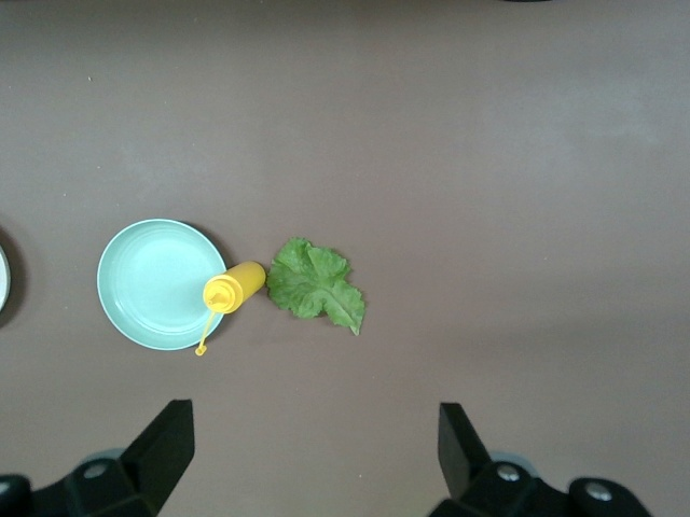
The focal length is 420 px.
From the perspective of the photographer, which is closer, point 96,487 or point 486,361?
point 96,487

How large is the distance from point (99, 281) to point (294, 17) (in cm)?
47.5

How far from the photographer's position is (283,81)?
0.590 m

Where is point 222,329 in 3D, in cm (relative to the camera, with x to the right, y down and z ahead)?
(-19.5, 10.7, 64.8)

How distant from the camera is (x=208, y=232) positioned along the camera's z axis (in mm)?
626

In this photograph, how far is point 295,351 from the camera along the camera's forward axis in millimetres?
648

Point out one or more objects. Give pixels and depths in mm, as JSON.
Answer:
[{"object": "lettuce leaf", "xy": [315, 282], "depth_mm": 623}]

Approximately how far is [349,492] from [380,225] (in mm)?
440

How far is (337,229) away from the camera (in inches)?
24.33

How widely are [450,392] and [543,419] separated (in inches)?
6.09

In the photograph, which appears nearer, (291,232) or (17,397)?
(291,232)

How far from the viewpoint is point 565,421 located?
64.9cm

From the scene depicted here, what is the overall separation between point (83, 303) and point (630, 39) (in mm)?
887

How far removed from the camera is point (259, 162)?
60.8 cm

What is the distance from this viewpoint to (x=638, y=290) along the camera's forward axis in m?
0.615

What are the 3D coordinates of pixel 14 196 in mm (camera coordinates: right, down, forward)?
(-507, -98, 629)

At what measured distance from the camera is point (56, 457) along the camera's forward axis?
2.263 feet

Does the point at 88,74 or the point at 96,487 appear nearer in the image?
the point at 96,487
